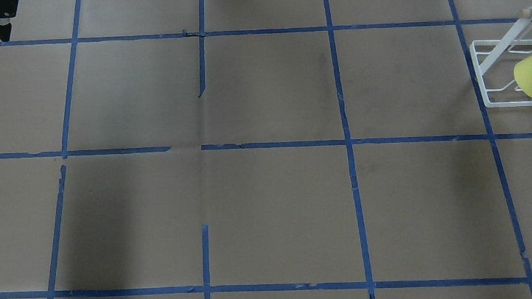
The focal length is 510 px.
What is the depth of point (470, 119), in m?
0.874
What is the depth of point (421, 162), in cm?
84.9
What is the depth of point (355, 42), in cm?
95.3
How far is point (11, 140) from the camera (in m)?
0.909
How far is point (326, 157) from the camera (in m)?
0.863
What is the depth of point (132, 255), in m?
0.813
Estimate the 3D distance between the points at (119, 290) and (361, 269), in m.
0.371
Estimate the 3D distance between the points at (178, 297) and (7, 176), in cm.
36.1
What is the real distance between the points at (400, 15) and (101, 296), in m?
0.740
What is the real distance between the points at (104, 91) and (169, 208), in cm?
25.9
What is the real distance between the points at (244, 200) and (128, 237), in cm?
19.6
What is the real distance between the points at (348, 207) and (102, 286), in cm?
40.9
